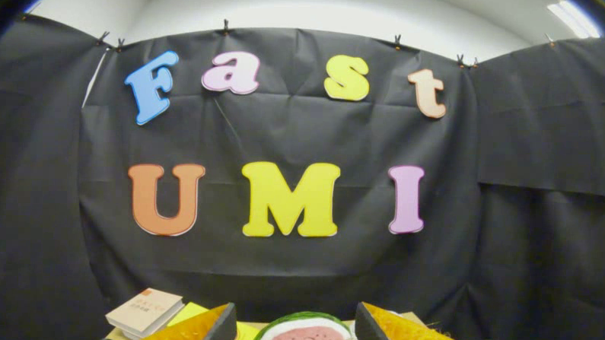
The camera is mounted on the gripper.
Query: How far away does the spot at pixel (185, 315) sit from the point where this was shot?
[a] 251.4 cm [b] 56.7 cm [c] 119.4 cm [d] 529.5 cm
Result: [b] 56.7 cm
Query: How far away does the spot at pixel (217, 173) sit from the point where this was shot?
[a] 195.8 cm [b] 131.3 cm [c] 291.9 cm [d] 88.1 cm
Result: [d] 88.1 cm
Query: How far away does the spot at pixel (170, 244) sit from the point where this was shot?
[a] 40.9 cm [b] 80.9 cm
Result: [b] 80.9 cm
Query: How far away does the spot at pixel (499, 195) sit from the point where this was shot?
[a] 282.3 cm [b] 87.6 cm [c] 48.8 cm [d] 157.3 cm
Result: [b] 87.6 cm
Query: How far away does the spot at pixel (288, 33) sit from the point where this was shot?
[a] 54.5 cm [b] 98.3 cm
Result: [b] 98.3 cm
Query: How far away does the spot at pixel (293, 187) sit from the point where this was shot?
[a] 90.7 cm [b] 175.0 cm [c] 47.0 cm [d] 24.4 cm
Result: [a] 90.7 cm
